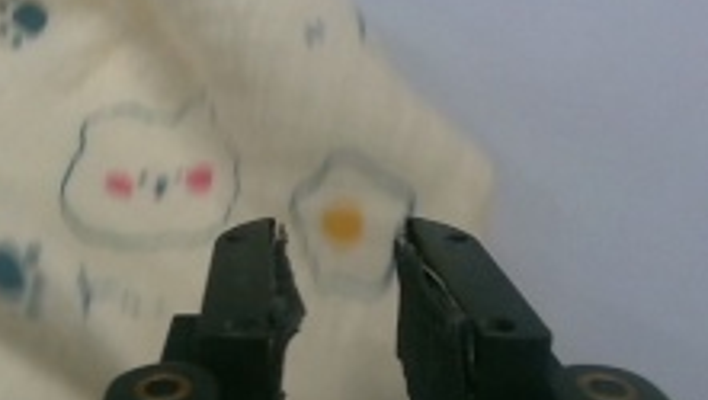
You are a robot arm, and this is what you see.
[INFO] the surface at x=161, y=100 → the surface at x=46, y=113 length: 3.4 cm.
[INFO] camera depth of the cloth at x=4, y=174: 18.1 cm.
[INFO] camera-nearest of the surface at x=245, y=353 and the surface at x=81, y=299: The surface at x=245, y=353.
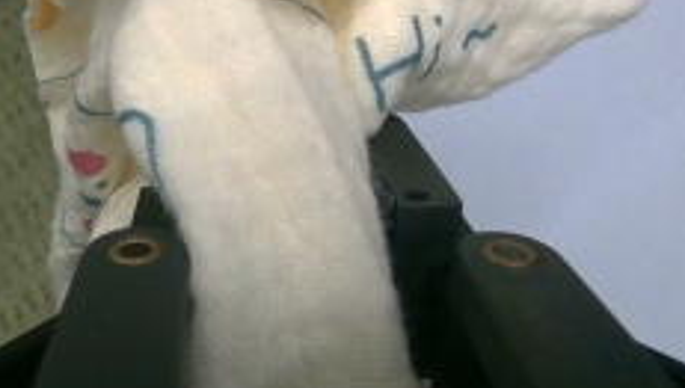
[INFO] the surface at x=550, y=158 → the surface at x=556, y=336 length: 32.1 cm.
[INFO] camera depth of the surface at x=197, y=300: 7.6 cm.
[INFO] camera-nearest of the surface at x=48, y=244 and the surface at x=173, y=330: The surface at x=173, y=330.
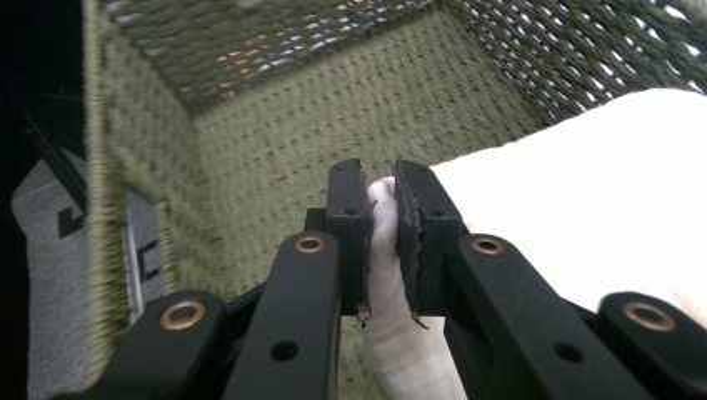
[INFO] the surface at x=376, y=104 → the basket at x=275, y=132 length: 8.6 cm.
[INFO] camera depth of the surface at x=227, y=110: 32.2 cm.
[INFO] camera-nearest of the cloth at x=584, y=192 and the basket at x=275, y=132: The cloth.
